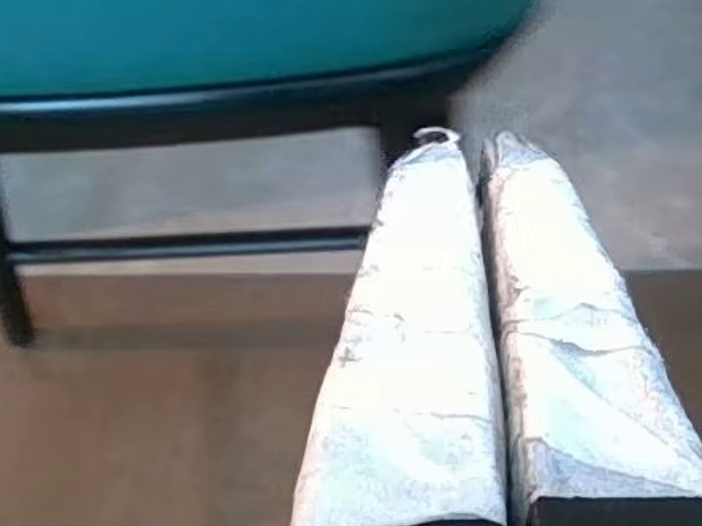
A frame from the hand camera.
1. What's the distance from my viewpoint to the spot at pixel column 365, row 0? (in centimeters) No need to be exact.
About 31 centimeters.
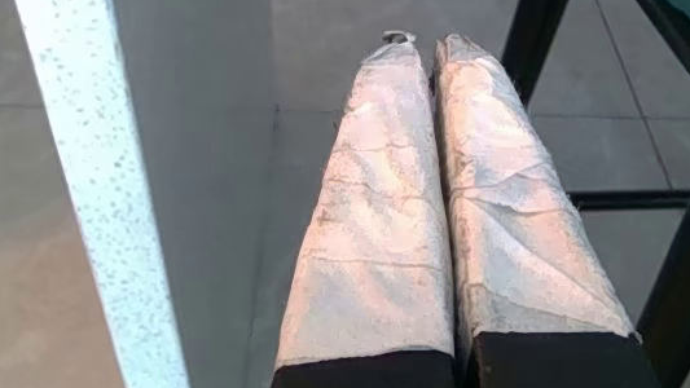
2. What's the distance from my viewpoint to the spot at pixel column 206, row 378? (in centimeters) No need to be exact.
About 63 centimeters.
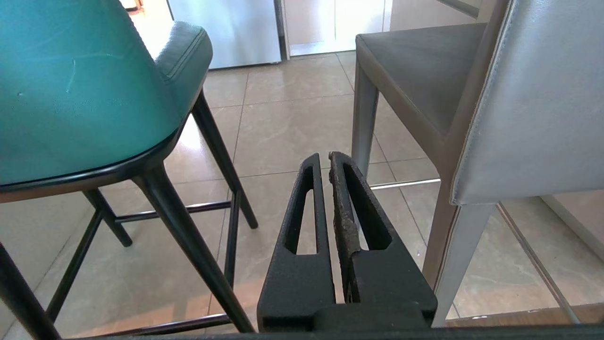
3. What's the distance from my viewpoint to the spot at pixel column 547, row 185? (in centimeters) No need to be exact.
About 27 centimeters.
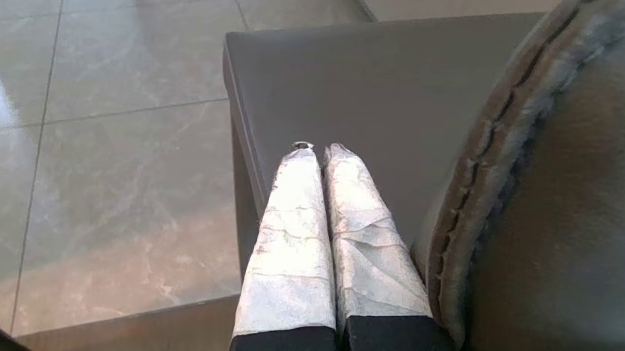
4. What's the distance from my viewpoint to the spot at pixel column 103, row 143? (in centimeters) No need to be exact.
About 118 centimeters.
